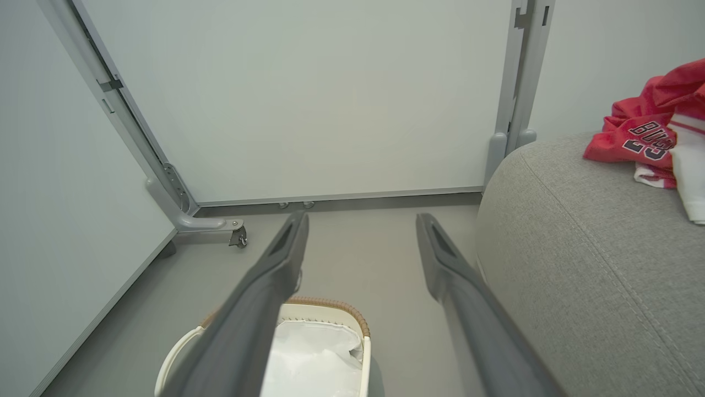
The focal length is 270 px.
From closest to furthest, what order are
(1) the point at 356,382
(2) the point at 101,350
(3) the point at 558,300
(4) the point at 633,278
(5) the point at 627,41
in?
(4) the point at 633,278
(3) the point at 558,300
(1) the point at 356,382
(5) the point at 627,41
(2) the point at 101,350

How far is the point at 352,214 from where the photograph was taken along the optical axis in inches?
34.40

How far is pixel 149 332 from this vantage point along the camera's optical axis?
636 millimetres

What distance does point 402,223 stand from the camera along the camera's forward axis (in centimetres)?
80.1

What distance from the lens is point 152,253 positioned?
738mm

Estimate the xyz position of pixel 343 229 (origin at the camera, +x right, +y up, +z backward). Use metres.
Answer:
(-0.023, -0.096, -0.822)

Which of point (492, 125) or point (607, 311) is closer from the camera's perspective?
point (607, 311)

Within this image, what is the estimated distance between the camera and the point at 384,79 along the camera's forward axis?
2.080 feet

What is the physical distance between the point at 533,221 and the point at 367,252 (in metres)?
0.46

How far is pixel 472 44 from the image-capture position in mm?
575

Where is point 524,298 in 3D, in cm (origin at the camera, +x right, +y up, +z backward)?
(21.3, -12.5, -33.0)

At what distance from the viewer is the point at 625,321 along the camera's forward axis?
0.21 meters

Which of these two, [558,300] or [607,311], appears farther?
[558,300]

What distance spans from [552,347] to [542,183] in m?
0.19

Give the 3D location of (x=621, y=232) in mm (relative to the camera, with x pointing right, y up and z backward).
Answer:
(258, -34, -248)

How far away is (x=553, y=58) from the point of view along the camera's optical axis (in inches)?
22.48

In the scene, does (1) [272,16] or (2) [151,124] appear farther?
(2) [151,124]

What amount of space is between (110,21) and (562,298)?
3.321 feet

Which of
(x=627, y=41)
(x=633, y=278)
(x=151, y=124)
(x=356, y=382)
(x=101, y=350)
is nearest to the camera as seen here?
(x=633, y=278)

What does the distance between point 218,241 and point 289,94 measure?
522 millimetres

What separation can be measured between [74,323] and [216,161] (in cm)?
50.1

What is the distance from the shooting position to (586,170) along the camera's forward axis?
0.32m
